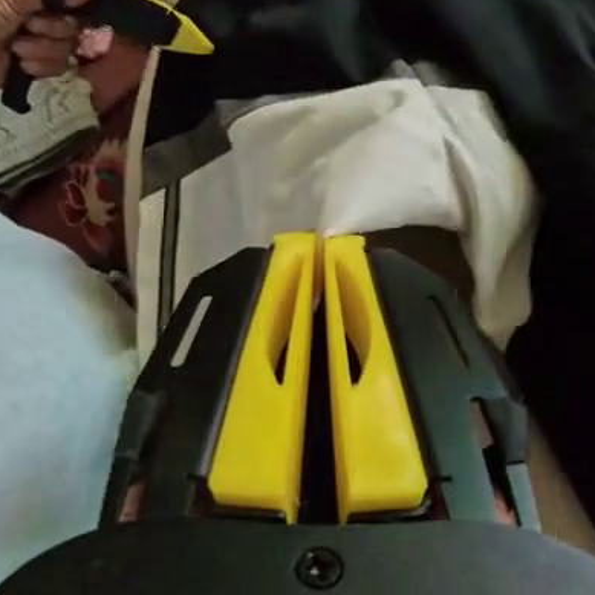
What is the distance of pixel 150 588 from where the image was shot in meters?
0.047

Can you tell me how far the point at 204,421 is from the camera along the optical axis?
0.073m

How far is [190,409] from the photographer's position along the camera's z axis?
0.075 meters

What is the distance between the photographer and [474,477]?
63mm

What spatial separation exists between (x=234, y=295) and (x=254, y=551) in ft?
0.184

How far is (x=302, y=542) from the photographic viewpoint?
0.170ft

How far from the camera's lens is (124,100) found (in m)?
0.575

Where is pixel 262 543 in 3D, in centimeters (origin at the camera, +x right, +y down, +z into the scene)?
(-0.5, 3.2, 5.2)

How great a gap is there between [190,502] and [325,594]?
25 mm

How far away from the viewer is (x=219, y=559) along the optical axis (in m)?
0.050

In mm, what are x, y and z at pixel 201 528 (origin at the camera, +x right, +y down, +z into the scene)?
(-13, 31, 54)

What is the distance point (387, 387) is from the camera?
0.254ft

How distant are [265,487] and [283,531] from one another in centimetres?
1.2

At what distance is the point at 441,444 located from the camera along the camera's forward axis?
68 millimetres

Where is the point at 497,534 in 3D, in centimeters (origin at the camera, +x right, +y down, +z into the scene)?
(2.7, 3.3, 5.0)

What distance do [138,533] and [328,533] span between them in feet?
0.084
